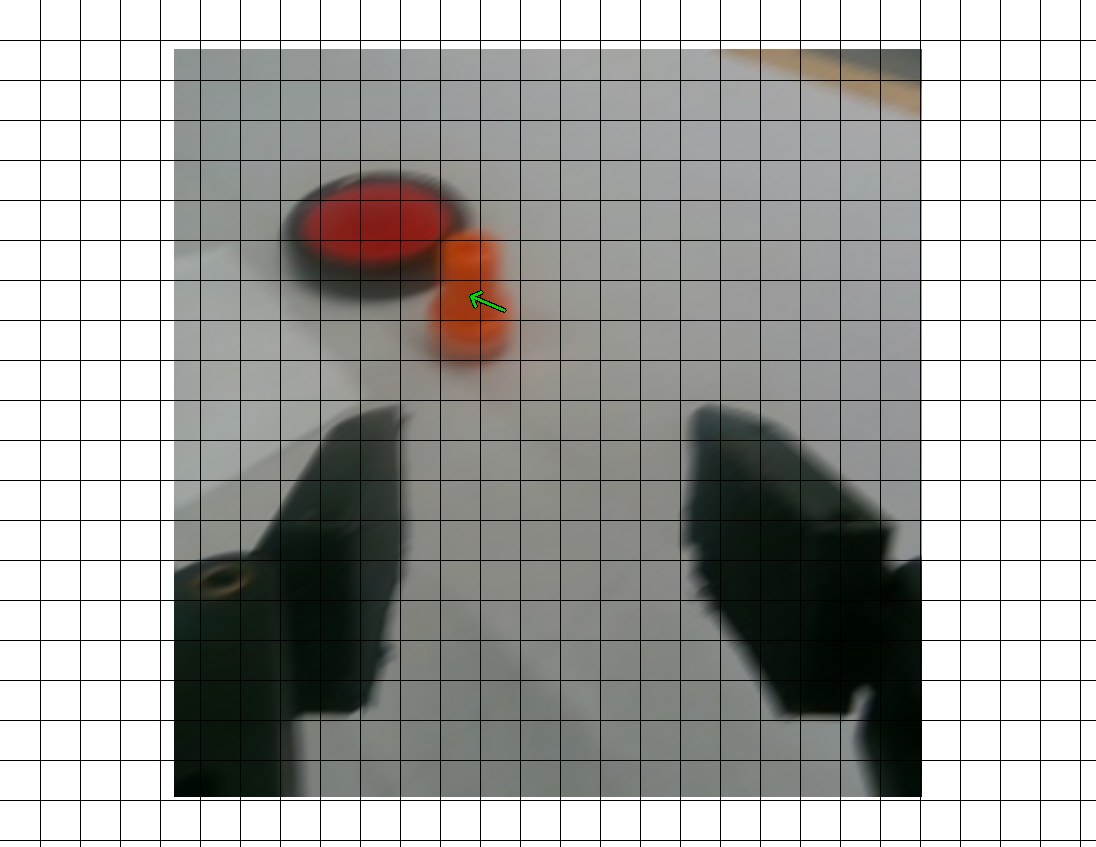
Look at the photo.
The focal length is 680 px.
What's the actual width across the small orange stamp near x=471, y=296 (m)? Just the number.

0.021

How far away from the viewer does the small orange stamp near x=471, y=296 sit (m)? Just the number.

0.204

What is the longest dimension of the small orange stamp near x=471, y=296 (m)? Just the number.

0.040

